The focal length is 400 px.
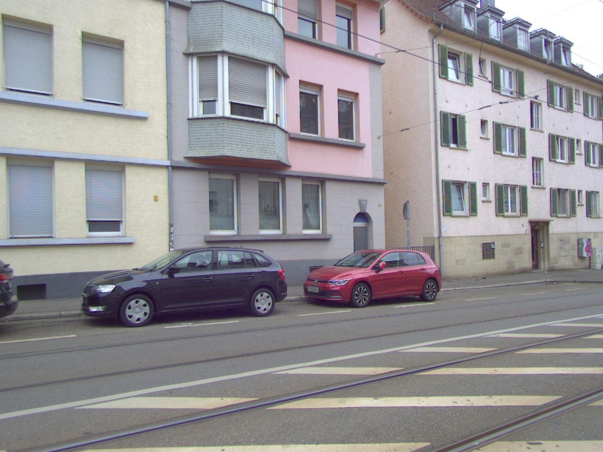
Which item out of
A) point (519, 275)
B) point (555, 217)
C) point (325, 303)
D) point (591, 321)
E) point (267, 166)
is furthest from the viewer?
point (555, 217)

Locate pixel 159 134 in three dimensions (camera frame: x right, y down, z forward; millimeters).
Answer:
(-4005, -2458, 11206)

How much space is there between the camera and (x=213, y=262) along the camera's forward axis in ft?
26.3

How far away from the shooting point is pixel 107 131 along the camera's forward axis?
10.5 meters

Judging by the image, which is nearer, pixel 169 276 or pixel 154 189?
pixel 169 276

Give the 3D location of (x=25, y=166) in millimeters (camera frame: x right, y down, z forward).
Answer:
(-6787, -1415, 9575)

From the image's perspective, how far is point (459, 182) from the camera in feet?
63.9

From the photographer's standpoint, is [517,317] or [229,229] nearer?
[517,317]

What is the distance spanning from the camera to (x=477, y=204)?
19695 millimetres

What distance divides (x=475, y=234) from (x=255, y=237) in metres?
11.7

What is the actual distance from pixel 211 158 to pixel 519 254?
1720 cm

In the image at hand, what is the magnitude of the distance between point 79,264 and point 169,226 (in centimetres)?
251

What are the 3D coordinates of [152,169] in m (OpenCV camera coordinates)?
(-4.16, -1.51, 11.08)

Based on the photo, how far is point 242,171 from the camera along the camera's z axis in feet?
41.7

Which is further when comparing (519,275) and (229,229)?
(519,275)

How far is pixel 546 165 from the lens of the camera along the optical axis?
2322 centimetres

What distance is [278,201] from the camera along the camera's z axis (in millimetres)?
13737

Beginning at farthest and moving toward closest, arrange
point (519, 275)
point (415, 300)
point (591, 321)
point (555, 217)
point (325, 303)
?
point (555, 217), point (519, 275), point (415, 300), point (325, 303), point (591, 321)

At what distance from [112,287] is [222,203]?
628 centimetres

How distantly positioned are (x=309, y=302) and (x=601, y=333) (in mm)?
5596

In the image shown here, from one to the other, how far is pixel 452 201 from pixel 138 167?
14.1m

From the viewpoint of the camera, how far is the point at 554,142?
24221mm

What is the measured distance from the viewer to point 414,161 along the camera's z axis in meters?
18.6
